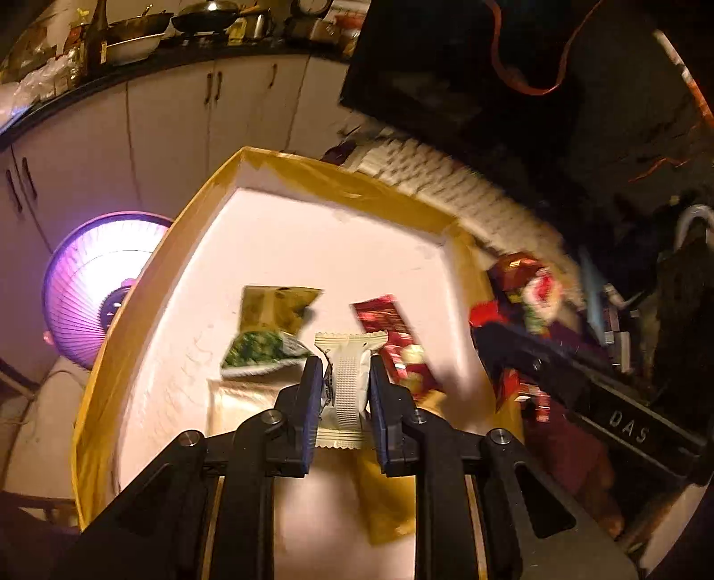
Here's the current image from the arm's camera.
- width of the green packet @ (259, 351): 0.02 m
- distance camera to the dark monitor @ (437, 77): 0.27 m
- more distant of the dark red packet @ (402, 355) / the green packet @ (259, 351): the dark red packet
